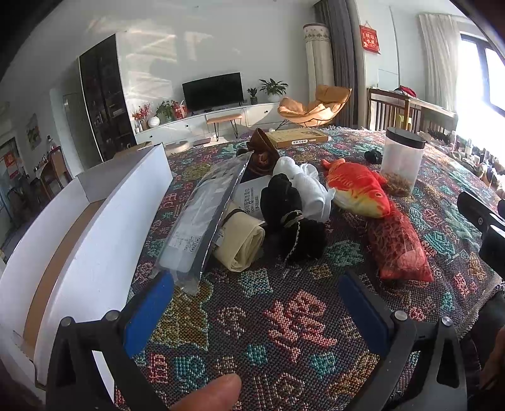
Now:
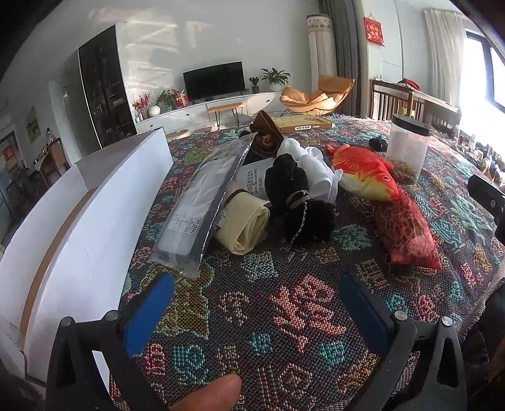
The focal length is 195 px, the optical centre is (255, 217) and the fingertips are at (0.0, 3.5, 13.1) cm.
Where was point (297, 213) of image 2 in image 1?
[291, 231]
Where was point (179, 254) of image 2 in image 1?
[179, 270]
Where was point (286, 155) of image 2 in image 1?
[281, 175]
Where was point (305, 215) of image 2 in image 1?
[298, 235]
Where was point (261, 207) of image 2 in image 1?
[257, 227]
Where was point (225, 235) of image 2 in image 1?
[223, 253]
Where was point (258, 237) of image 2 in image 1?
[254, 255]
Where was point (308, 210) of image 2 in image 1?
[301, 229]
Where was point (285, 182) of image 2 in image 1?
[280, 201]
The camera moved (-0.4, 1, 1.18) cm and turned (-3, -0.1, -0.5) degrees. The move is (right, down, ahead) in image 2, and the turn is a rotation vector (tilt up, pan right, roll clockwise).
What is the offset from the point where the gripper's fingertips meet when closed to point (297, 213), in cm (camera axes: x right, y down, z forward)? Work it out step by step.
In image 1: (291, 231)
Lens distortion: small
Without the rotation = (291, 231) rotated by (3, 0.1, 0.5) degrees = (291, 221)
Shift in y = 221 - 213 = 8 px, too small to triangulate
Depth ≈ 19.7 cm
Right of the camera = (x - centre x) * depth / focal length = (297 - 255) * 19.7 / 195 = 4.2 cm
Down from the camera = (y - centre y) * depth / focal length = (213 - 217) * 19.7 / 195 = -0.4 cm
Offset = (right, down, depth) - fingertips = (4.2, -0.4, 19.7) - (0.0, 3.5, 13.1) = (4.2, -3.9, 6.6) cm
Between the fingers? no
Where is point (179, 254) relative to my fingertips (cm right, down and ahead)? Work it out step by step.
In image 1: (179, 270)
Lens distortion: small
Without the rotation = (179, 270) rotated by (3, 0.1, 0.5) degrees = (180, 258)
Shift in y = 258 - 254 = 4 px, too small to triangulate
Depth ≈ 19.3 cm
Right of the camera ≈ -8.1 cm
Down from the camera ≈ 3.9 cm
Offset = (right, down, depth) - fingertips = (-8.1, 3.9, 19.3) - (0.0, 3.5, 13.1) = (-8.1, 0.4, 6.2) cm
Between the fingers? no
